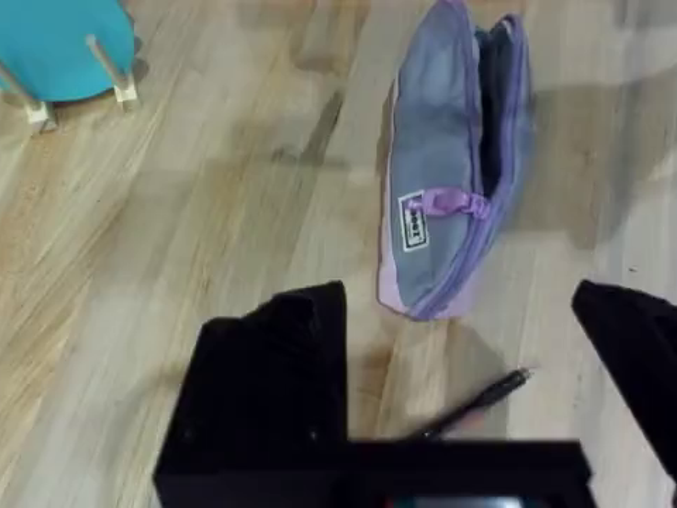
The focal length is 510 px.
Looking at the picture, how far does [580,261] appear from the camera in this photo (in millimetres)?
401

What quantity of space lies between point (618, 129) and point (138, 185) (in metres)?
0.399

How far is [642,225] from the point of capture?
0.412 metres

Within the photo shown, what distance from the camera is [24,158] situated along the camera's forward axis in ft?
1.323

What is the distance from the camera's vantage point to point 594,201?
416 mm

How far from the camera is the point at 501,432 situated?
0.364m

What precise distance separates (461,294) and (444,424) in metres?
0.092

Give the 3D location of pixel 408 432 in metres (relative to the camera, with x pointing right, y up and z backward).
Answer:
(0.049, -0.126, -0.361)

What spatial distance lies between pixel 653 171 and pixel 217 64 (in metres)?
0.375

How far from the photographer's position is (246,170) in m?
0.409

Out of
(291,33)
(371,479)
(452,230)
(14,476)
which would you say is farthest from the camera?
(291,33)

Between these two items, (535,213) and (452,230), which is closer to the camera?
(452,230)

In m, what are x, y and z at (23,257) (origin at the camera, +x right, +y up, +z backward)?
(-0.233, -0.003, -0.382)

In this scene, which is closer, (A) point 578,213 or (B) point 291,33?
(A) point 578,213

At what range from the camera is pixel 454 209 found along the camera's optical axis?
1.011 ft

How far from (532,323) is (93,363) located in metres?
0.321

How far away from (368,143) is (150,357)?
235mm

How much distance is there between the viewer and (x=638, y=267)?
1.320 ft

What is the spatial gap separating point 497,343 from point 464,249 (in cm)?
10.8

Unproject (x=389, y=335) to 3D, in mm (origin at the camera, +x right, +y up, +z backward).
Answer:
(38, -60, -379)

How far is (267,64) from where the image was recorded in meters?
0.436

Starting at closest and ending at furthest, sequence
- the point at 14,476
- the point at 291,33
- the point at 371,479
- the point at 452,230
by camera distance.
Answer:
the point at 371,479
the point at 452,230
the point at 14,476
the point at 291,33
